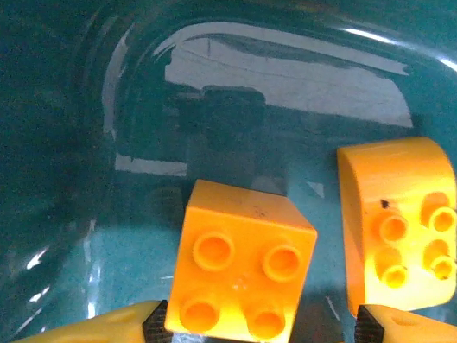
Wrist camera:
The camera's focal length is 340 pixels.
Which vertical way does the arm shift, in its camera's picture, to aim straight at the yellow lego at <398, 187>? Reply in plain English.
=> In the picture, up.
How far ahead along the tool axis is the yellow lego at <398, 187> from the TCP (inches)? Reply in plain English.
=> Approx. 1.0 in.
Sideways adjustment for the yellow lego at <398, 187> (inches)? Reply in plain English.
=> About 1.6 in right.
